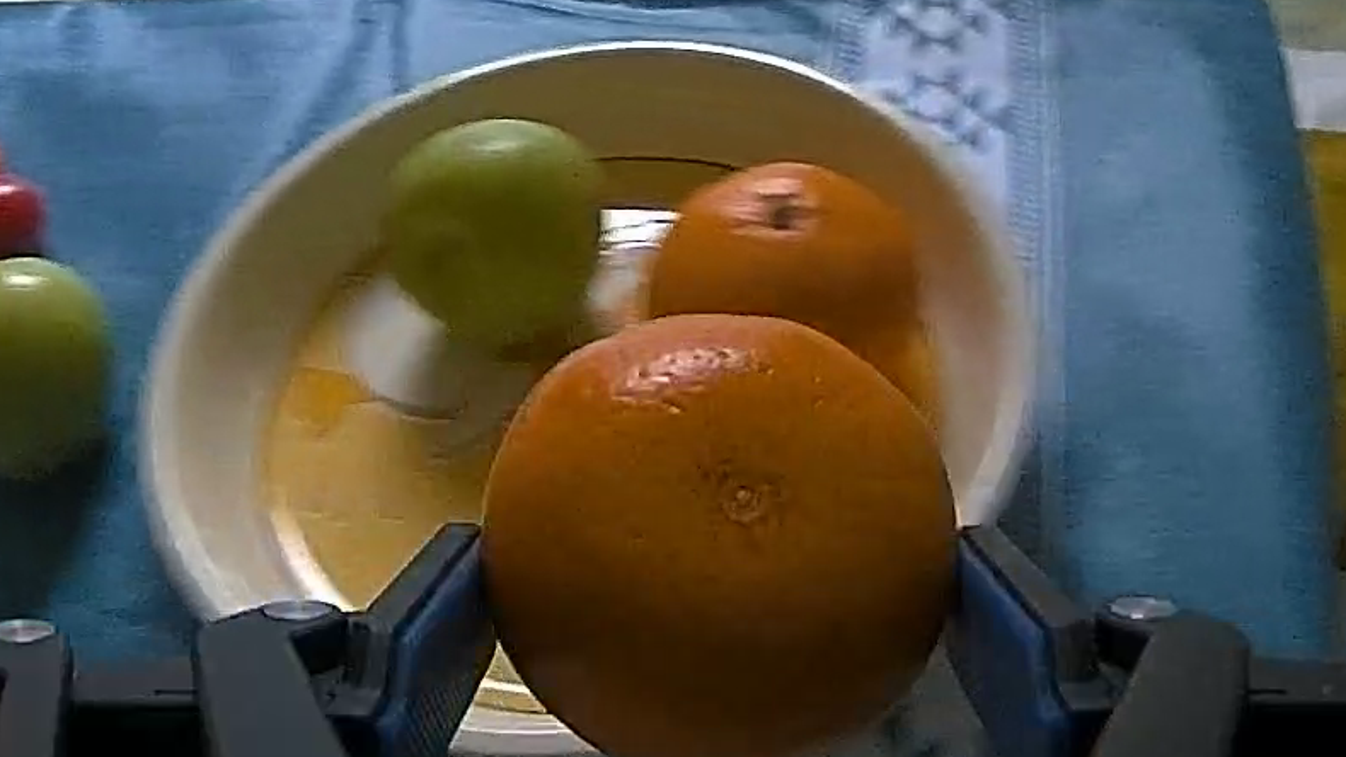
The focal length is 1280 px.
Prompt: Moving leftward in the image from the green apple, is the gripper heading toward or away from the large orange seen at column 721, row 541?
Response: away from

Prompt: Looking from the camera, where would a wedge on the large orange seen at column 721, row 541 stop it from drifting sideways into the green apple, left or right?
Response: left

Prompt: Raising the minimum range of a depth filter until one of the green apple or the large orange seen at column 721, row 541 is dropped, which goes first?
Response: the large orange

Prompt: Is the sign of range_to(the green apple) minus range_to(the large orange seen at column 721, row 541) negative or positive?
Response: positive

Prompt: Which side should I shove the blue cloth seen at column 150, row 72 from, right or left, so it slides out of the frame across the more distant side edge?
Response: left

